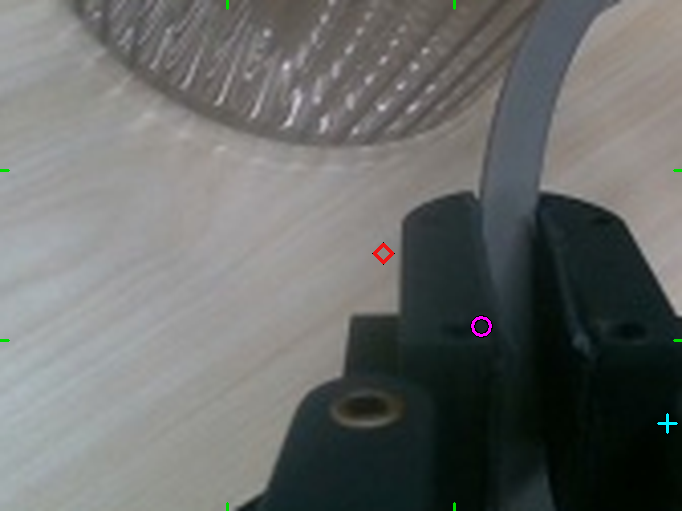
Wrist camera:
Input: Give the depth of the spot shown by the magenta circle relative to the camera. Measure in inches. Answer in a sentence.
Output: It's about 3.1 inches away.
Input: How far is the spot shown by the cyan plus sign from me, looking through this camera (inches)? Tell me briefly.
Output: Close to 2.9 inches.
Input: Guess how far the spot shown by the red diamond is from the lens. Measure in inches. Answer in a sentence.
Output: It's 10.7 inches away.
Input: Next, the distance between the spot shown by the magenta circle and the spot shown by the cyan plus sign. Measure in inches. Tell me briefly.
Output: roughly 0.7 inches
